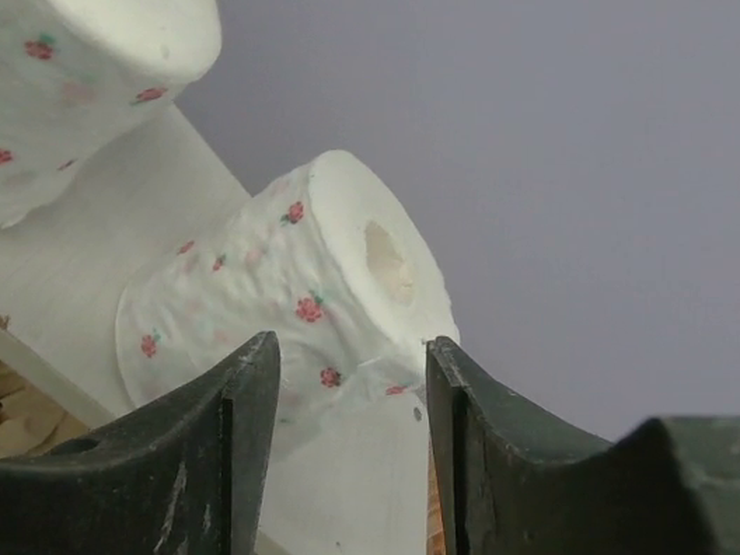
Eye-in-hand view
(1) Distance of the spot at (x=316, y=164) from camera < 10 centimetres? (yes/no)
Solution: No
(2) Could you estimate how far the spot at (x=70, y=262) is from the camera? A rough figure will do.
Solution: I'd estimate 24 centimetres.
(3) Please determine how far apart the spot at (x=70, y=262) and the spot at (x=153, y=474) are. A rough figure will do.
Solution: Roughly 21 centimetres in a straight line.
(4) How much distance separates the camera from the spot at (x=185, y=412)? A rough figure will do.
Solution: Its depth is about 9 centimetres.
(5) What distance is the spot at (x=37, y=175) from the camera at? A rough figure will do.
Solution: I'd say 18 centimetres.
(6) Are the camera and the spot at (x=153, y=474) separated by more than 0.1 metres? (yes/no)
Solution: No
